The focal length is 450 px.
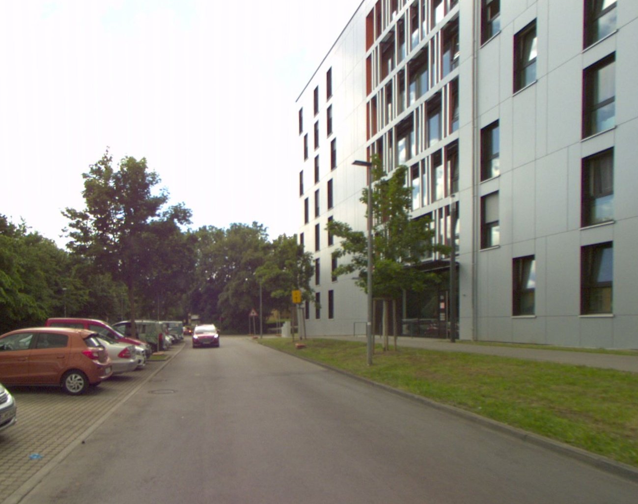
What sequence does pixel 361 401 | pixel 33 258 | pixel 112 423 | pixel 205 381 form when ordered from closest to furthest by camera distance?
1. pixel 112 423
2. pixel 361 401
3. pixel 205 381
4. pixel 33 258

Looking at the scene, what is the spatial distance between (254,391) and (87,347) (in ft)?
13.6

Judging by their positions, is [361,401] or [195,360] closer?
[361,401]

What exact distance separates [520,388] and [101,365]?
28.1 ft

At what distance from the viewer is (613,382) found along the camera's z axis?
9.11m

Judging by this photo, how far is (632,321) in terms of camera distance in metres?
15.3

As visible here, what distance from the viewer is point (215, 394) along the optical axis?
10086mm

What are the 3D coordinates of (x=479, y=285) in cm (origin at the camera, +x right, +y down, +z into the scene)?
(635, 155, 2109)

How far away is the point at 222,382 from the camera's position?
1210cm

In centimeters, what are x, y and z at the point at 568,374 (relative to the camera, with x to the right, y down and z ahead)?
(475, 250, 1014)

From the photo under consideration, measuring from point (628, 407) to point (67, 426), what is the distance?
860 cm

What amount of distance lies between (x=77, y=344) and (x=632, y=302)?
50.5ft

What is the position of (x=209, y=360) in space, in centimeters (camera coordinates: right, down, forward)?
(-502, 486, 1955)

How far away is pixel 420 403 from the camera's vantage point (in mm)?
8731

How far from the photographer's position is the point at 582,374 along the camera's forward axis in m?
10.2

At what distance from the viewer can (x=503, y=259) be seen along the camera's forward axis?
20120mm

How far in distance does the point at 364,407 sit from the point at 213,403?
302cm

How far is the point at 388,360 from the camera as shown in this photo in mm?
14594

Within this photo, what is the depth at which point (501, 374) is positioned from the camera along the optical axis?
10689 millimetres

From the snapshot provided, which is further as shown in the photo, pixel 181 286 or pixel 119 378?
pixel 181 286

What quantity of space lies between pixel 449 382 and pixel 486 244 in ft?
39.0

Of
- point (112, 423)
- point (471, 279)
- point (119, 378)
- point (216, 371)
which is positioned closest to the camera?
point (112, 423)

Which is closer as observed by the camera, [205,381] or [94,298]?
[205,381]
